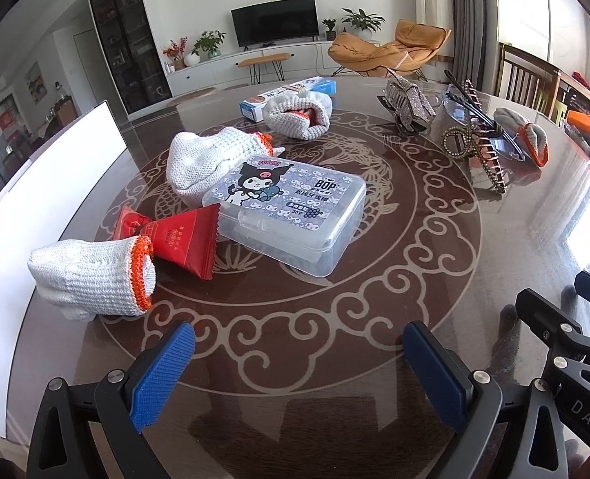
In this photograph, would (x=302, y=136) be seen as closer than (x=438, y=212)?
No

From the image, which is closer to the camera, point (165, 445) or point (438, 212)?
point (165, 445)

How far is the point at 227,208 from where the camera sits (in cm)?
14.8

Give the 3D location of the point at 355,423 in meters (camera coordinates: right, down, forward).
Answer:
(0.028, 0.084, 0.090)

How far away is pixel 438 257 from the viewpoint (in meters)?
0.143

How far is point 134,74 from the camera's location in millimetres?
2129

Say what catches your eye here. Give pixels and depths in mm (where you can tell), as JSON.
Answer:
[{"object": "round glass-topped table", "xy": [384, 278]}, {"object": "red packet", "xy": [179, 237], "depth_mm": 139}, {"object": "cartoon label", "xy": [286, 209], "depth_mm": 139}, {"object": "blue-white carton", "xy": [286, 94]}]

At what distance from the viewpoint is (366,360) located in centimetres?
11.1

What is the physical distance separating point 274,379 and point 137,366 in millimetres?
67

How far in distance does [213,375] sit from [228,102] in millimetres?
448

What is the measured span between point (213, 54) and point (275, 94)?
278.7 cm

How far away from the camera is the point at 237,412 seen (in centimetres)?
10.0

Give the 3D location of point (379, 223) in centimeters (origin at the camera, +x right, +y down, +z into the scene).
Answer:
(5.8, -1.1, 16.7)

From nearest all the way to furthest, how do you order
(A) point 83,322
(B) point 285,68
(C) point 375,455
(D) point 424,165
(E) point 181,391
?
(C) point 375,455, (E) point 181,391, (A) point 83,322, (D) point 424,165, (B) point 285,68

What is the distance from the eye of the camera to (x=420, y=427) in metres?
0.082

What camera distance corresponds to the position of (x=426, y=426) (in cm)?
8.1

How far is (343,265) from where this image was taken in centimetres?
15.0

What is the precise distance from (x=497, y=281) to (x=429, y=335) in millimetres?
83
